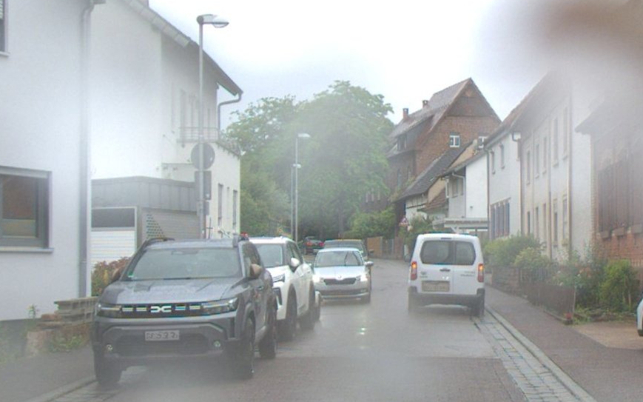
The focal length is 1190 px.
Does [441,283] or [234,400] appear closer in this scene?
[234,400]

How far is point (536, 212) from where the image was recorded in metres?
47.7

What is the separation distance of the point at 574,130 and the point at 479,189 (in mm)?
42194

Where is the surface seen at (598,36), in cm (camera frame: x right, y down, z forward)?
(846, -481, 3609)

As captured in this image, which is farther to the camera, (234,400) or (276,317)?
(276,317)

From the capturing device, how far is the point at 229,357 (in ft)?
44.5

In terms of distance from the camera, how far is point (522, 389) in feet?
42.9

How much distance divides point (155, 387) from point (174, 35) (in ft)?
77.9

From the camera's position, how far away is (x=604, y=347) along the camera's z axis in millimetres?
17634

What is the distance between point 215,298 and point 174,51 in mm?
24971

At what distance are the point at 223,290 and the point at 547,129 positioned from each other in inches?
1247

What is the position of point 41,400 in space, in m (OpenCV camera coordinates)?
(-2.90, 1.98, 12.74)

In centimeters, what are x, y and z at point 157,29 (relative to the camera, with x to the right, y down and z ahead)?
(-488, -492, 3690)

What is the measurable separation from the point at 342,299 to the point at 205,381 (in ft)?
59.0

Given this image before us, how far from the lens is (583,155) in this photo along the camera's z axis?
3603cm

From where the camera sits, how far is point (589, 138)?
36.1m

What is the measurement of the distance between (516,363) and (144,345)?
5.57 metres

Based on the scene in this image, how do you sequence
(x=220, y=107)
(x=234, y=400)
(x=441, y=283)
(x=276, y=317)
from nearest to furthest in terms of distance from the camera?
(x=234, y=400), (x=276, y=317), (x=441, y=283), (x=220, y=107)

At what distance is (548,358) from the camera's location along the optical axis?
16.4m

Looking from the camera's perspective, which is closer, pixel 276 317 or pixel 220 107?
pixel 276 317

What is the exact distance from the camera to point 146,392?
13.7 meters

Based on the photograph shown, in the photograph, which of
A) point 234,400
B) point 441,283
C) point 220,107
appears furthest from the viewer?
point 220,107

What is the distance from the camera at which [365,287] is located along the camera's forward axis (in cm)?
3239
